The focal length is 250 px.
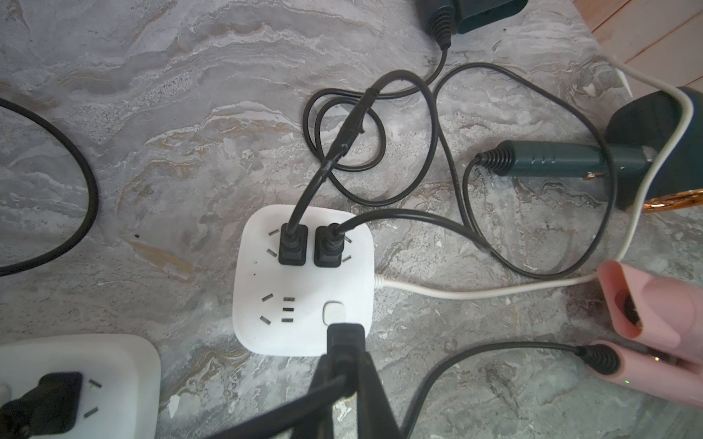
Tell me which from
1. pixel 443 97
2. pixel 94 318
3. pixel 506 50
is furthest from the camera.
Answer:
pixel 506 50

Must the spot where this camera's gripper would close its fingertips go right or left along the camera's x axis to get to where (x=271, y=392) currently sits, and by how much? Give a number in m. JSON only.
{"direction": "left", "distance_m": 0.054}

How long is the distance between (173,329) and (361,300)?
5.23 inches

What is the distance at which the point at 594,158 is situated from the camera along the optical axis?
24.1 centimetres

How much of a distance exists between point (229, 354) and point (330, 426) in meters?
0.14

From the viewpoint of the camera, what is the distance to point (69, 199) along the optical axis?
17.4cm

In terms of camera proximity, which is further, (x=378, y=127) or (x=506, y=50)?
(x=506, y=50)

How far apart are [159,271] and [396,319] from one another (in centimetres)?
18.5

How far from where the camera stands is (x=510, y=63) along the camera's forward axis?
11.66 inches

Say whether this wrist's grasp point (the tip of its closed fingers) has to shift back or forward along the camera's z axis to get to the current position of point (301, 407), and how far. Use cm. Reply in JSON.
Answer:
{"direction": "back", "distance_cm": 2.9}

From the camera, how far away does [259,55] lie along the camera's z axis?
0.742ft

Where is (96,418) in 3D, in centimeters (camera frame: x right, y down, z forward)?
(-13.3, 9.7, 13.1)

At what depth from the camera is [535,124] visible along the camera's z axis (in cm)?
28.6

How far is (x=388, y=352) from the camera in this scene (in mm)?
201

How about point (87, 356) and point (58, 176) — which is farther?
point (58, 176)

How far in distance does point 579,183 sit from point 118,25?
0.48m

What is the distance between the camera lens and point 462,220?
9.34 inches

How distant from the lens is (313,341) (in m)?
0.16

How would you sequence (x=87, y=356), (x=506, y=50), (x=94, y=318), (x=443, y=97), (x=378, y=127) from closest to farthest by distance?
(x=87, y=356) < (x=94, y=318) < (x=378, y=127) < (x=443, y=97) < (x=506, y=50)

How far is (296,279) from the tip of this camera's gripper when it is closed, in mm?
82

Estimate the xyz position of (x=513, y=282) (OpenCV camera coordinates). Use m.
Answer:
(0.164, 0.053, 0.240)

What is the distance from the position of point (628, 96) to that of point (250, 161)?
1.617ft

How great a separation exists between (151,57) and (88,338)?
0.20 meters

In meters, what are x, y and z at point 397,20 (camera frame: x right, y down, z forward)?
(0.057, -0.209, 0.269)

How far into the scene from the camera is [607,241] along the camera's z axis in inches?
10.81

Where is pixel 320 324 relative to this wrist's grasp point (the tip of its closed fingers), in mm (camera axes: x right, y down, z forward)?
(-16, 13, 71)
